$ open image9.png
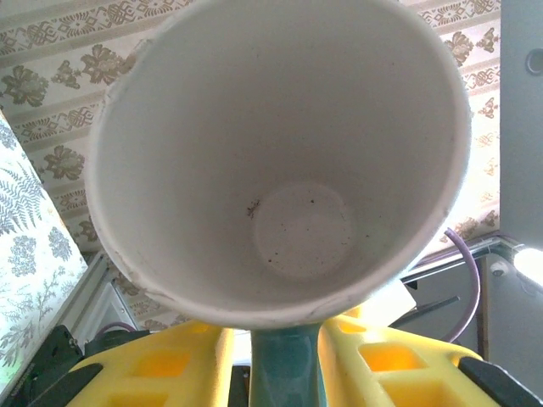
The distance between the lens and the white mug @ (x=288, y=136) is 12 centimeters.
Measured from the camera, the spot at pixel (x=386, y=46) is 8 centimeters away.
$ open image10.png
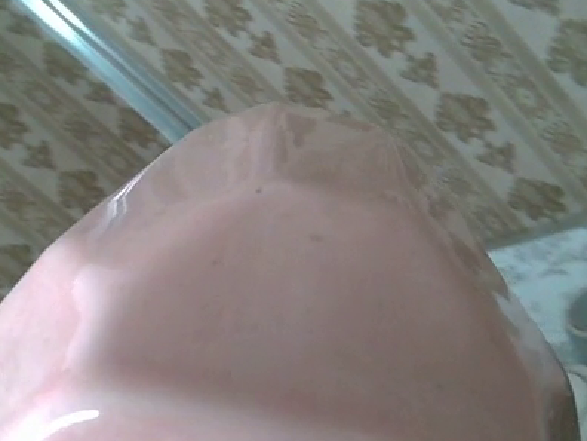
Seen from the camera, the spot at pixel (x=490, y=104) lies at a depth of 64 centimeters.
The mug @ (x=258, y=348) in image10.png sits 6 centimeters from the camera.
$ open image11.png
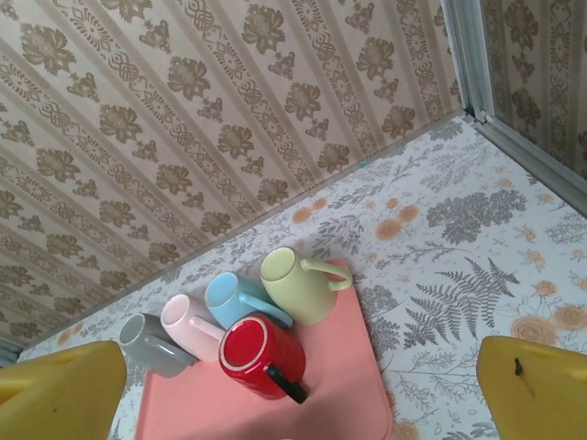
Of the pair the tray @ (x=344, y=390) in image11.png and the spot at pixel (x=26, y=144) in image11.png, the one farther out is the spot at pixel (x=26, y=144) in image11.png.
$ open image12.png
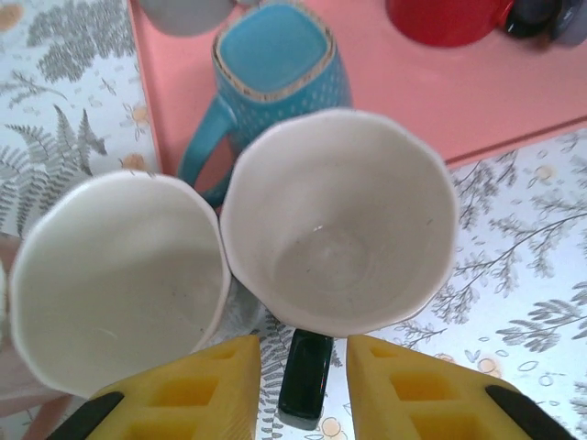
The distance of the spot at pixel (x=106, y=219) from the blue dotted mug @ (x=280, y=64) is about 10 centimeters.
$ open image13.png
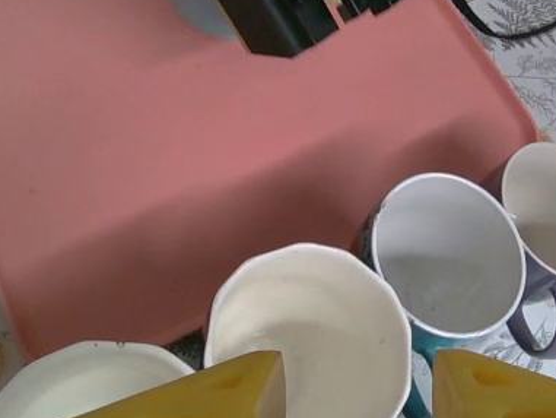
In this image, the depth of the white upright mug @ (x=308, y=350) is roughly 28 centimeters.
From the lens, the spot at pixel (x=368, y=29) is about 44 centimeters away.
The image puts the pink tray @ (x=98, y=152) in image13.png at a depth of 35 centimeters.
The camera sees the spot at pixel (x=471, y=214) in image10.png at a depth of 77 centimeters.
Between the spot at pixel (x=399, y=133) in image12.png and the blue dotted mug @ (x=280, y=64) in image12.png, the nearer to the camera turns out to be the spot at pixel (x=399, y=133) in image12.png.
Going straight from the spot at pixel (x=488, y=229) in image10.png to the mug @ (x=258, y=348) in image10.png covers 76 centimeters.
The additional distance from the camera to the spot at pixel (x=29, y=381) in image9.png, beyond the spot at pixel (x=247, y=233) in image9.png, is 27 centimeters.
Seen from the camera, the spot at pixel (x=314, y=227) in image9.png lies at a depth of 12 centimeters.
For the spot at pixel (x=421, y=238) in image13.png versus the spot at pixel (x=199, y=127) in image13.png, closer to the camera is the spot at pixel (x=421, y=238) in image13.png.
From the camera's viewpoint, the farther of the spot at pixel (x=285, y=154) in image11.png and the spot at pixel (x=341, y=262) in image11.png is the spot at pixel (x=285, y=154) in image11.png.
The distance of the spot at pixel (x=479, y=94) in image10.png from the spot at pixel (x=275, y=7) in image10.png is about 24 centimeters.
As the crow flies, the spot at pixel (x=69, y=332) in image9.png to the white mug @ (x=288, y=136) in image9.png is 56 centimeters.
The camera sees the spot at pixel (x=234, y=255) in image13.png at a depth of 35 centimeters.
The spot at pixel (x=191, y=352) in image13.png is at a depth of 32 centimeters.
